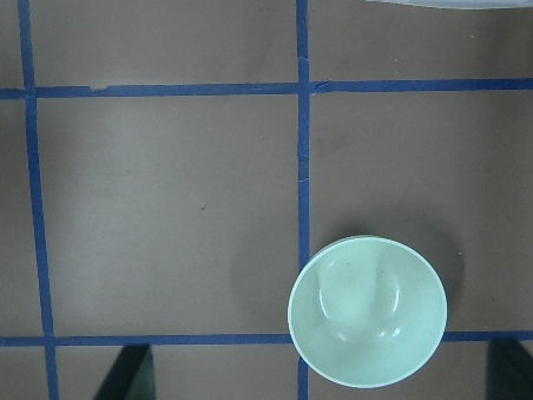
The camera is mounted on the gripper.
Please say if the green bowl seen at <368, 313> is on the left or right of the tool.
Right
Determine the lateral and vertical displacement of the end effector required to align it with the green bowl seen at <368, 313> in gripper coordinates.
Right 7.4 cm, down 12.9 cm
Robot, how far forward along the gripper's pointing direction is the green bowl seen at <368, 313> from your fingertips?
34.5 cm
